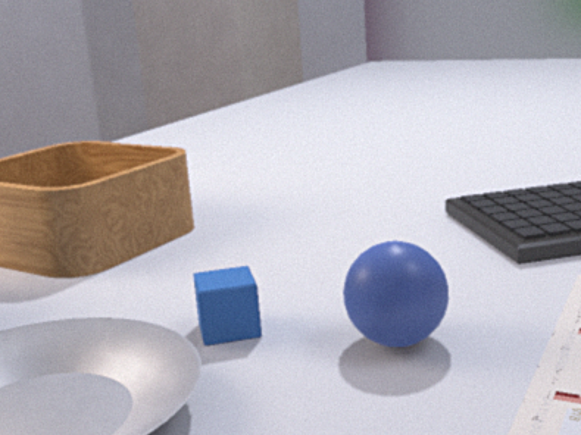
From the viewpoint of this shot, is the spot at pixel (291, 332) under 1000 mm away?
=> yes
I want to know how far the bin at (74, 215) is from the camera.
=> 565 mm
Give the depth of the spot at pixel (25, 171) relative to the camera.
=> 694 mm
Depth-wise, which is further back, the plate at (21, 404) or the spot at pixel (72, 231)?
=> the spot at pixel (72, 231)
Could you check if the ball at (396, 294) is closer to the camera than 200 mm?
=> no
